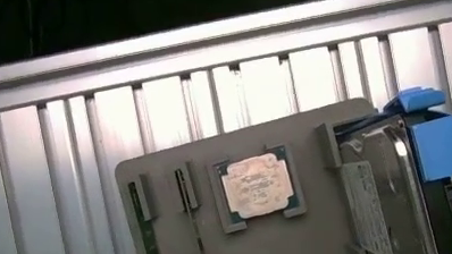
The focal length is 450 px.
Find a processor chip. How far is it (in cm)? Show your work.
Pixel: (258, 184)
Opposite edges: (225, 194), (288, 178)
Apparent size = sqrt((288 - 225)**2 + (194 - 178)**2) = 65 px
Real size ~ 5.0 cm
Depth = focal length * real size / apparent size = 450 * 5.0 / 65 = 34.6 cm
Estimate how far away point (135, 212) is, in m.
0.339
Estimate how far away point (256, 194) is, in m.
0.337
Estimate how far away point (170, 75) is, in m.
0.361
